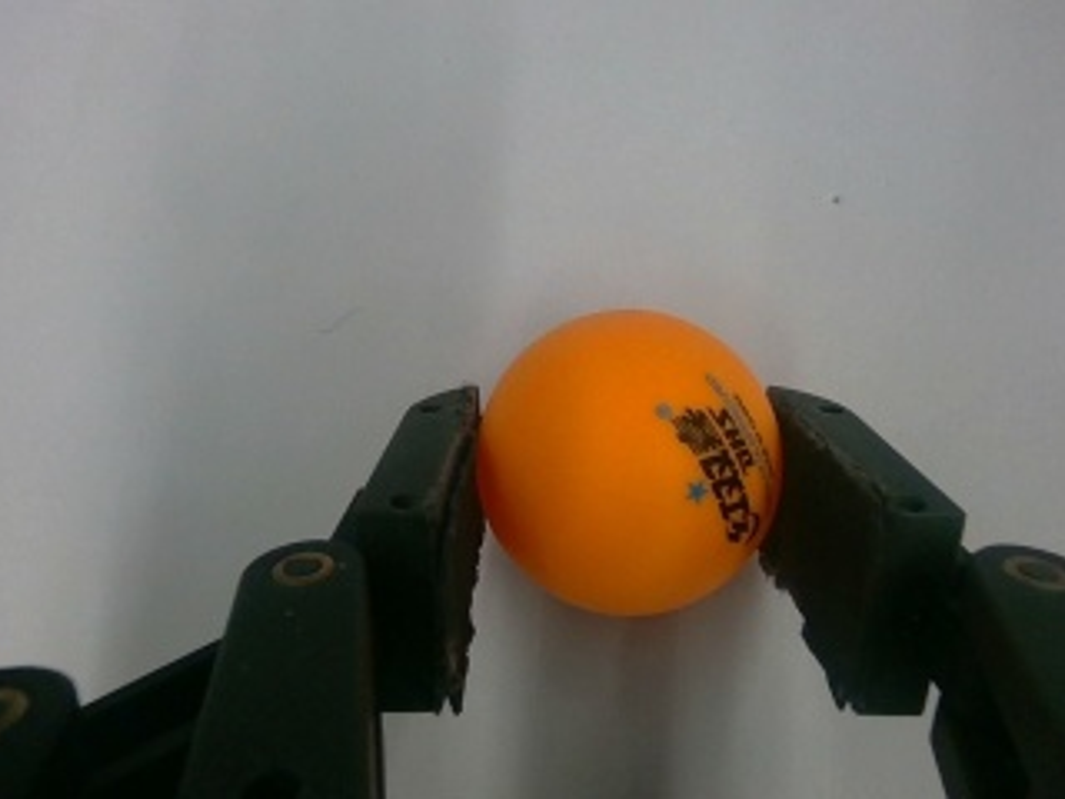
**How wide is the orange ball at pixel 630,434, for grasping purposes? Roughly is fine. Answer in a sentence.**
Side to side, the width of the orange ball at pixel 630,434 is about 0.03 m.

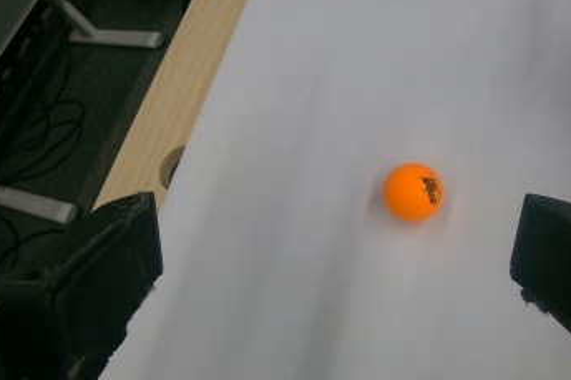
**How wide is the orange ping-pong ball at pixel 412,193, for grasping purposes? Roughly is fine. Answer in a sentence.**
Side to side, the width of the orange ping-pong ball at pixel 412,193 is about 0.04 m.

